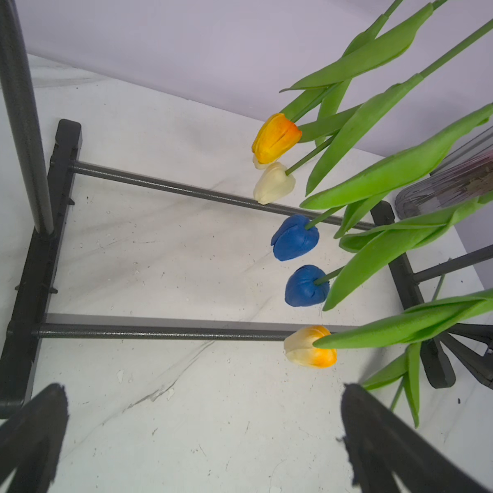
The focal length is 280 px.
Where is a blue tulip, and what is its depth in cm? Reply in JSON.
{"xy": [296, 243], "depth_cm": 25.9}
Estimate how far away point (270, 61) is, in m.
0.475
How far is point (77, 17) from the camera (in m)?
0.398
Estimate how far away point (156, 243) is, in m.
0.359
